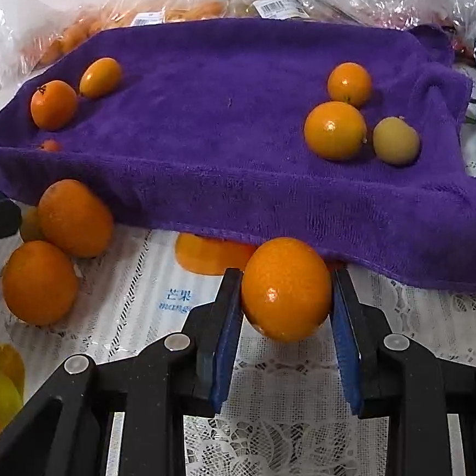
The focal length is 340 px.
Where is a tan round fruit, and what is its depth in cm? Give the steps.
Position in the image: (396, 140)
Edges: (375, 126), (415, 159)
Apparent size = √((415 - 375)² + (159 - 126)²) = 52 px
Actual size ≈ 2.9 cm
Distance = focal length × actual size / apparent size = 340 × 2.9 / 52 = 19.0 cm
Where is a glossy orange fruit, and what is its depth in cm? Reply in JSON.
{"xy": [54, 101], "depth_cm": 21.2}
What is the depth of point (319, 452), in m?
0.093
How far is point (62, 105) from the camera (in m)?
0.219
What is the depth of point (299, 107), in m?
0.233
